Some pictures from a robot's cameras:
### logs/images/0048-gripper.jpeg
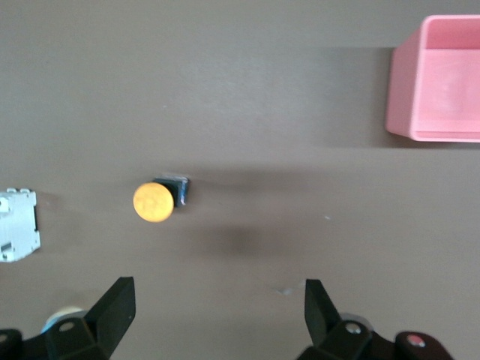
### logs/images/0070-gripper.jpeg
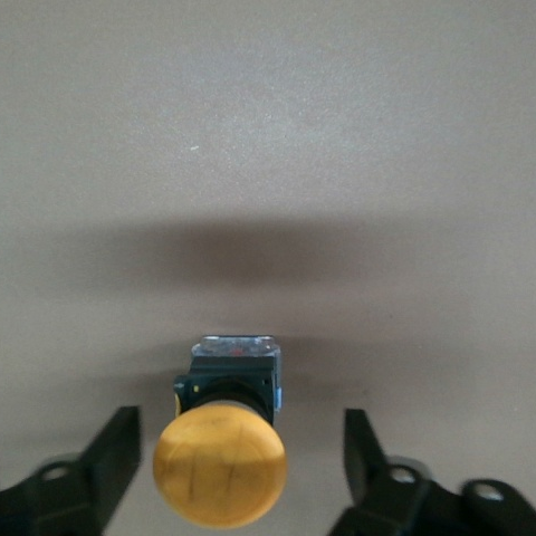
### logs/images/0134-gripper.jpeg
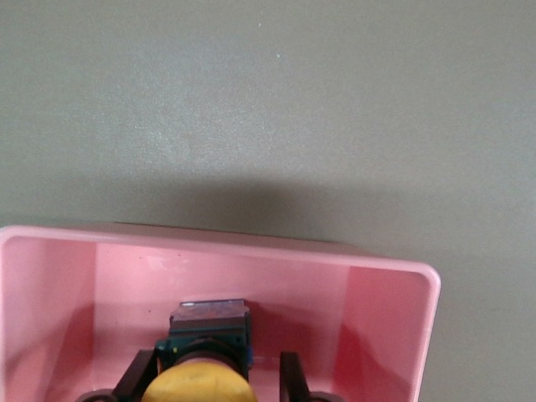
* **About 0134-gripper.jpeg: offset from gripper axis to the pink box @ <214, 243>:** 0 cm to the left, 6 cm up
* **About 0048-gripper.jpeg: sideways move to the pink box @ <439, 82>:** 24 cm to the right
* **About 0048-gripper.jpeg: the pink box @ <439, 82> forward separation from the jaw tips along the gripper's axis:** 18 cm
